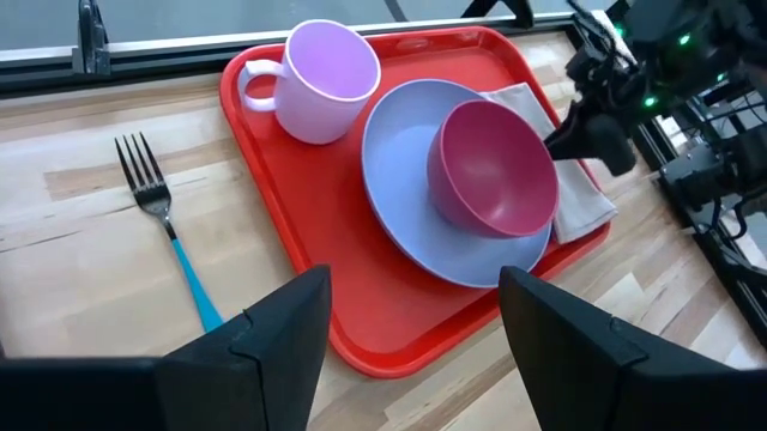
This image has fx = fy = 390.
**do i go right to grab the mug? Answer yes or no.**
No.

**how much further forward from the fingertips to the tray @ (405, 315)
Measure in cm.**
23.4 cm forward.

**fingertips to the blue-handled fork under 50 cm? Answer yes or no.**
Yes.

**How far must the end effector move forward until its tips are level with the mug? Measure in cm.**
Approx. 31.9 cm.

